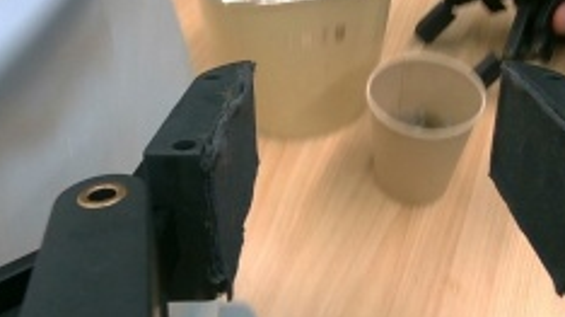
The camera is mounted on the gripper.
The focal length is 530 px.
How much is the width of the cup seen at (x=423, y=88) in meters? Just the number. 0.060
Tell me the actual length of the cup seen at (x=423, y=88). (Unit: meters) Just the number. 0.101
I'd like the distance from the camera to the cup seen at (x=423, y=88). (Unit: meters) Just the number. 0.362
